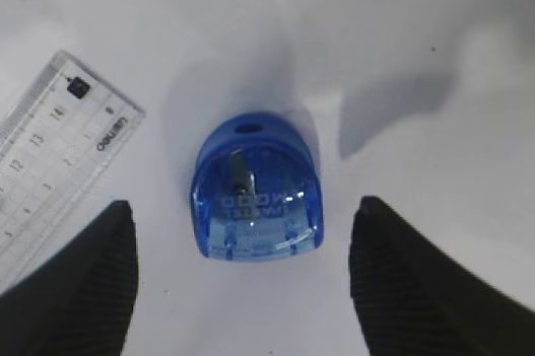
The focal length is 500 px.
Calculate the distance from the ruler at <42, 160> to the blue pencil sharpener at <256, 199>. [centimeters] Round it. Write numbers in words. Seven centimetres.
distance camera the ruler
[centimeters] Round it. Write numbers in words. Fifteen centimetres.
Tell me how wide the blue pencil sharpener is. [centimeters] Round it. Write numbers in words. Three centimetres.
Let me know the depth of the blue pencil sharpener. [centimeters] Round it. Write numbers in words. Thirteen centimetres.
